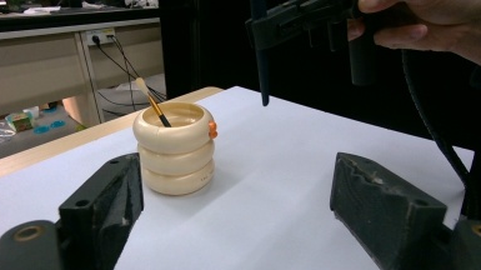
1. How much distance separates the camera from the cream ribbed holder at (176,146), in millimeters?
314 mm
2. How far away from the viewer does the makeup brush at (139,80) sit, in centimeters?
35.1 cm
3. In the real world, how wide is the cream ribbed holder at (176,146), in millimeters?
96 mm
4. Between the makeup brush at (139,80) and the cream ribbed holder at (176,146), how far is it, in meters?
0.108 m
